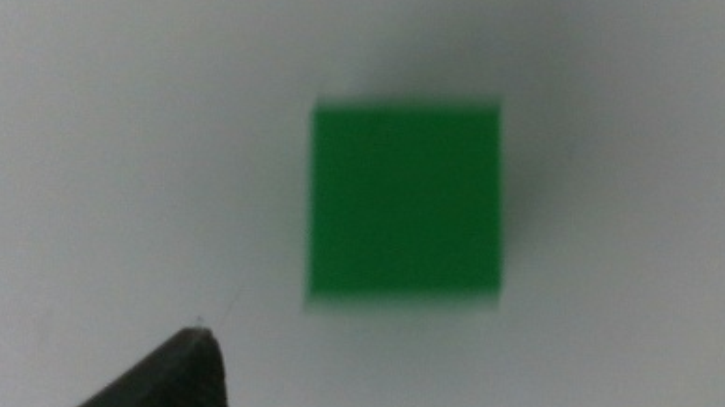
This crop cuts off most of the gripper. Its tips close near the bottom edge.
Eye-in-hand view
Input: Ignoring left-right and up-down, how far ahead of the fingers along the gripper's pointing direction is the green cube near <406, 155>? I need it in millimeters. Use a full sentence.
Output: Ignoring sideways offset, the green cube near <406, 155> is ahead of the fingertips along the tool axis by 101 mm.
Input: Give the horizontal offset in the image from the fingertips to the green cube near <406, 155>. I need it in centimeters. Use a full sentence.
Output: For the fingers to line up with the green cube near <406, 155>, the hand should shift 1.3 cm left.
